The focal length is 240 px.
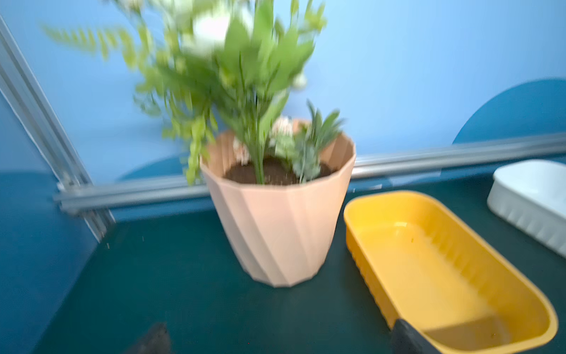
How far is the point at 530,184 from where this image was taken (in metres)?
0.486

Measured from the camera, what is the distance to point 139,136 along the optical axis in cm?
40.9

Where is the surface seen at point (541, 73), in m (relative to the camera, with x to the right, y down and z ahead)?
(0.488, -0.183, 0.458)

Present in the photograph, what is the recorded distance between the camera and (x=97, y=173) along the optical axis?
0.428 meters

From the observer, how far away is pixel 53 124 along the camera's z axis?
0.370 meters

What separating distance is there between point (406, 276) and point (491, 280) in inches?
3.70

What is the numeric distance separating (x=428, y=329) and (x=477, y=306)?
0.077 meters

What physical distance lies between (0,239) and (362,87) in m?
0.559

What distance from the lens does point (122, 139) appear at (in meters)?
0.408

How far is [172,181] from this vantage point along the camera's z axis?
0.428m

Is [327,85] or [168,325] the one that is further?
[327,85]

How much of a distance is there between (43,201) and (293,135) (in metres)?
0.398

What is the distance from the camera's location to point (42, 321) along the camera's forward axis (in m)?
0.324

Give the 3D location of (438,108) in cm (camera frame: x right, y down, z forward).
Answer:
(30.2, -12.4, 46.6)

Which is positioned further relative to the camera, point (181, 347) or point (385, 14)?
point (385, 14)

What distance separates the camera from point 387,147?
49.4cm

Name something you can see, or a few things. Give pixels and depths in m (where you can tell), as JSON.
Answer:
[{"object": "white box", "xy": [561, 213]}, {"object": "yellow box", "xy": [432, 275], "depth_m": 0.338}, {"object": "flower pot", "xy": [282, 224], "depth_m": 0.260}]

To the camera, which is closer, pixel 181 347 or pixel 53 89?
pixel 181 347
